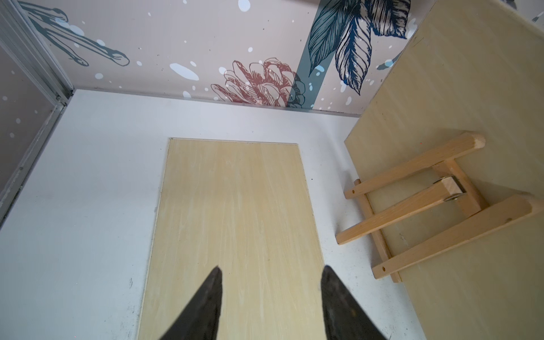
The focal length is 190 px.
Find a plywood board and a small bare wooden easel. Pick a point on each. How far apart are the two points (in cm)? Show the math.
Plywood board: pixel (235, 218), depth ≈ 35.2 cm
Small bare wooden easel: pixel (488, 218), depth ≈ 19.3 cm
Offset across the image ≈ 28.8 cm
Depth offset = 35.2 − 19.3 = 15.9 cm
Distance = √(offset across the image² + depth offset²) = √(28.8² + 15.9²) = 32.9 cm
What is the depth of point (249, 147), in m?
0.445
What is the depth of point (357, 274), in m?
0.368
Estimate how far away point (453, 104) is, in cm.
22.5
